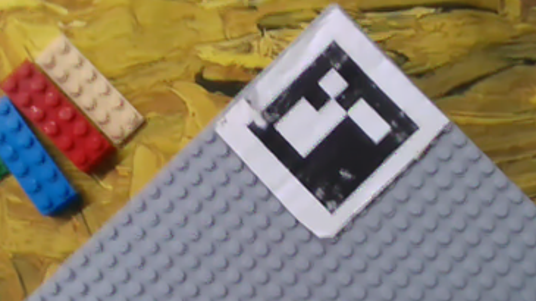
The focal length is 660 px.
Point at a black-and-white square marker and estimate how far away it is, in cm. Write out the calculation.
Pixel: (334, 121)
Endpoints: (267, 185), (392, 63)
Size in pixels = √((392 - 267)² + (185 - 63)²) = 175 px
Real size ≈ 7.2 cm
Distance from the camera = focal length · real size / size in pixels = 660 · 7.2 / 175 = 27.2 cm
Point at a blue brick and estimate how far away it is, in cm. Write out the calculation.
Pixel: (15, 141)
Endpoints: (10, 169), (41, 147)
Size in pixels = √((41 - 10)² + (169 - 147)²) = 38 px
Real size ≈ 1.5 cm
Distance from the camera = focal length · real size / size in pixels = 660 · 1.5 / 38 = 26.1 cm
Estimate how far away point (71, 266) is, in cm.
27.3
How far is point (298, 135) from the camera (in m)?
0.27
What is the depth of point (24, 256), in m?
0.28
